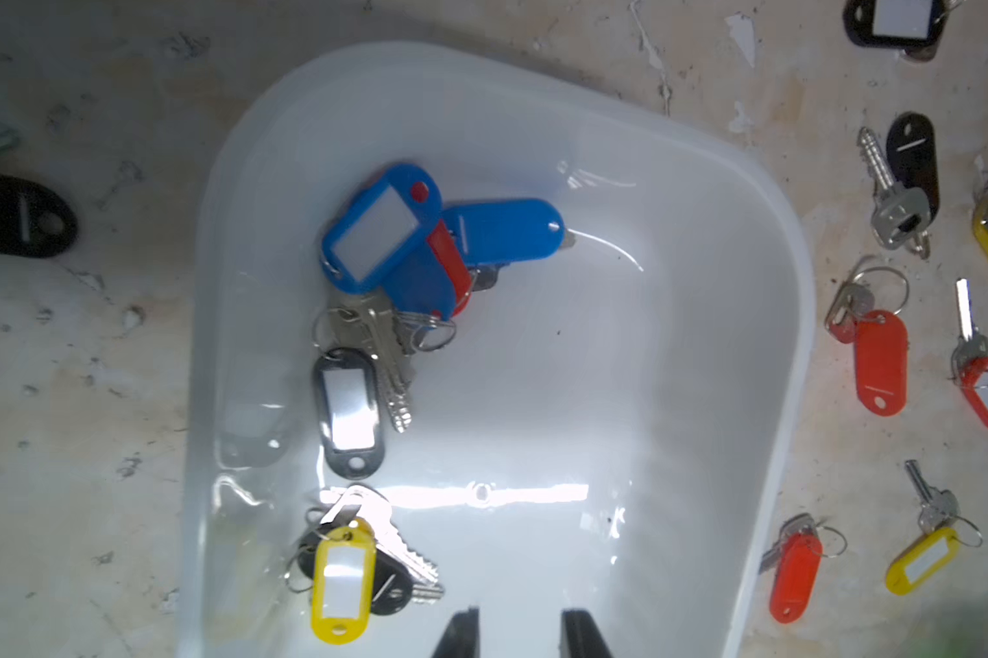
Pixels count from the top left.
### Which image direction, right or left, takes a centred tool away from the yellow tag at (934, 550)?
left

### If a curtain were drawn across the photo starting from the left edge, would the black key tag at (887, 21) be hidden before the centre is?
no

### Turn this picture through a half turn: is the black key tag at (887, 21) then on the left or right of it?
left

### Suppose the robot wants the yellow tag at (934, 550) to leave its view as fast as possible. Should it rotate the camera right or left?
left

